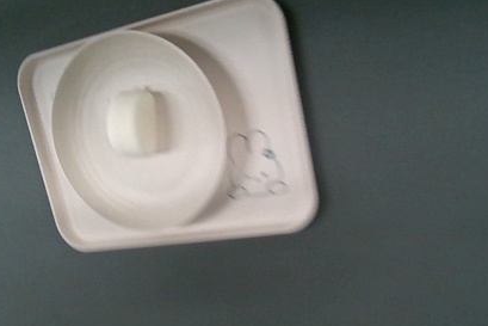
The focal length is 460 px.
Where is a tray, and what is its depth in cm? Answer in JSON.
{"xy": [275, 100], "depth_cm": 40.9}
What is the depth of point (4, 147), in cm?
52.3
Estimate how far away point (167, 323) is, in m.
0.508
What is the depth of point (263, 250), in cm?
45.0
